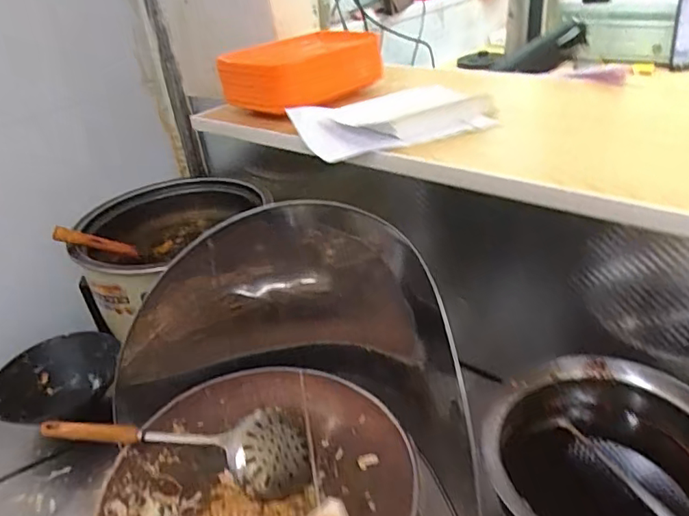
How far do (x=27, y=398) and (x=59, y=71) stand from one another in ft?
1.633

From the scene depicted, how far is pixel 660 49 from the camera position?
3.899 feet

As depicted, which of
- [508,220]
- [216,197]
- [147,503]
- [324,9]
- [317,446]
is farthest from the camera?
[324,9]

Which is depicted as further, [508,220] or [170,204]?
[170,204]

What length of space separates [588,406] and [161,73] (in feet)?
2.604

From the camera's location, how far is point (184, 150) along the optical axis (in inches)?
39.56

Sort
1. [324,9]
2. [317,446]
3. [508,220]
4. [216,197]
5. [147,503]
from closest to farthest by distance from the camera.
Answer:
[147,503] → [317,446] → [508,220] → [216,197] → [324,9]

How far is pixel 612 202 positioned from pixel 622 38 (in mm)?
949

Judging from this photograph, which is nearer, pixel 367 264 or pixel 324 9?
pixel 367 264

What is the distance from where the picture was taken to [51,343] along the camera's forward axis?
863mm

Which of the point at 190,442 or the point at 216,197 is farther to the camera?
the point at 216,197

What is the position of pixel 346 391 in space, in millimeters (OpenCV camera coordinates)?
(3, 183, 757)

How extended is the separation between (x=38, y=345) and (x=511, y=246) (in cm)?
75.8

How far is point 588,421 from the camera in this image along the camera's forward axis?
0.689m

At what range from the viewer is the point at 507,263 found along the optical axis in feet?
2.894

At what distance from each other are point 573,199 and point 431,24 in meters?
1.030

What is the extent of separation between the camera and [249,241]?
1.005 m

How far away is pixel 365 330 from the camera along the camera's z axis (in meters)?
0.846

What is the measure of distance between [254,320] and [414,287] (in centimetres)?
26.7

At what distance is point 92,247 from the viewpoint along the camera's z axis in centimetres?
81.9

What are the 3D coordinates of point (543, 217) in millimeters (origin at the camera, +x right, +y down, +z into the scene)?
(306, -62, 845)

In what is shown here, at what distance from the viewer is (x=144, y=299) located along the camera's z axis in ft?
2.563

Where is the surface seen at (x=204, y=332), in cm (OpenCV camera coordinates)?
(-23.0, 12.2, 90.2)
